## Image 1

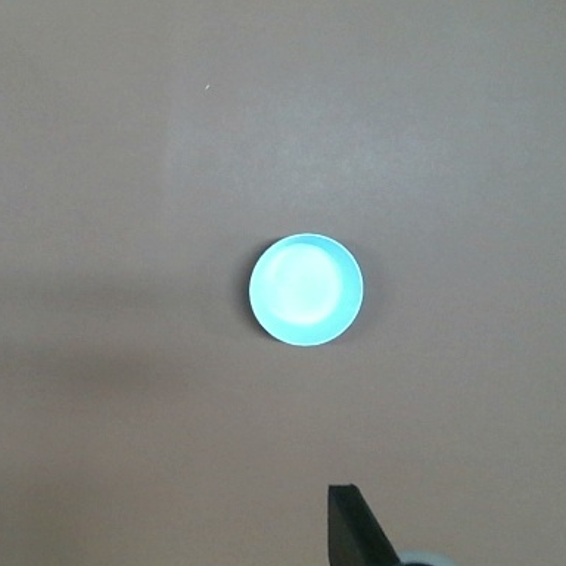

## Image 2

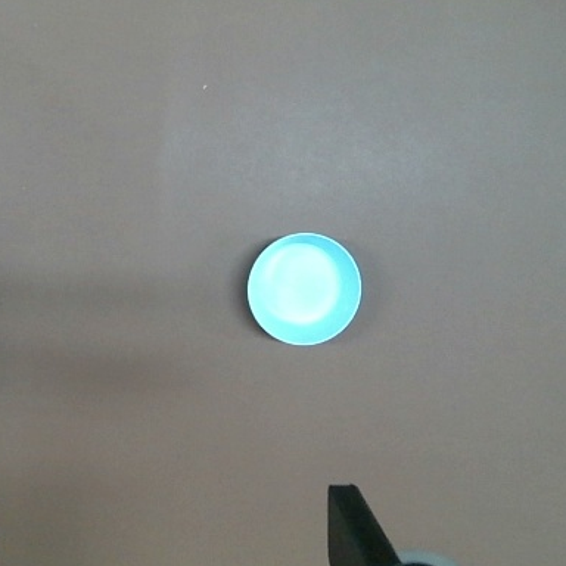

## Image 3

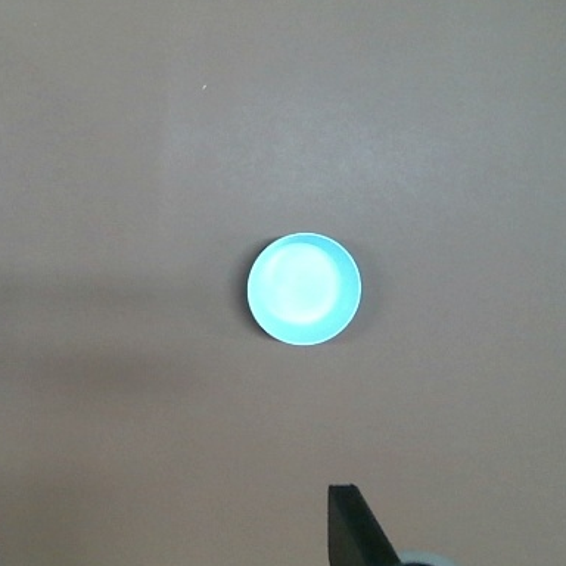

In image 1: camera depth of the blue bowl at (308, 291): 24.7 in
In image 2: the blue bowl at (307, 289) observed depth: 24.7 in
